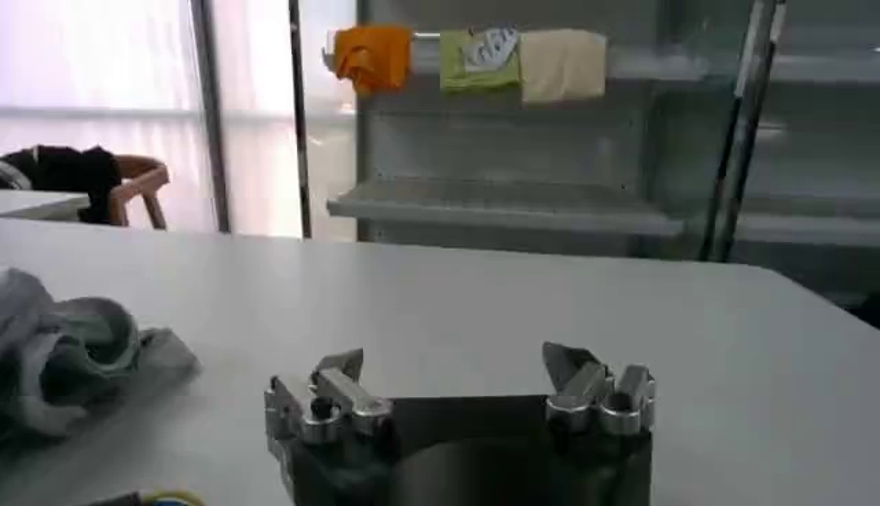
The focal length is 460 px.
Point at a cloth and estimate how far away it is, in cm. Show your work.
Pixel: (560, 52)
Opposite edges: (521, 66), (604, 66)
Size in pixels = 604 - 521 = 83 px
Real size: about 18.6 cm
Depth = focal length * real size / size in pixels = 460 * 18.6 / 83 = 103.1 cm
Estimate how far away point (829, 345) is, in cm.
40.2
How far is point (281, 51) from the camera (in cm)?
170.2
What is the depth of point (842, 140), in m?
1.35
